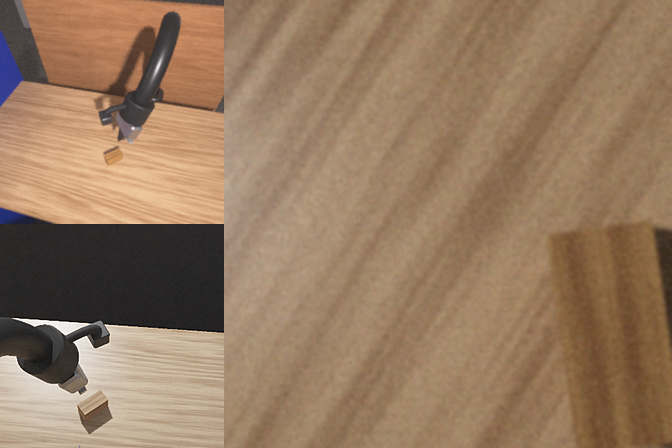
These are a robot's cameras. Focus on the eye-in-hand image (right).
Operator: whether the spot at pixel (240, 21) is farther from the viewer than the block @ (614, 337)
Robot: Yep
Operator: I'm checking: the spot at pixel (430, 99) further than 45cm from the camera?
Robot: Nope
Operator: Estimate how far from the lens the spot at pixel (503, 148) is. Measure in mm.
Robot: 223
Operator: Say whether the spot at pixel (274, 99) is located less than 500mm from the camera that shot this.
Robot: Yep
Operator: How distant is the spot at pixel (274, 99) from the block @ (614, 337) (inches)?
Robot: 4.8
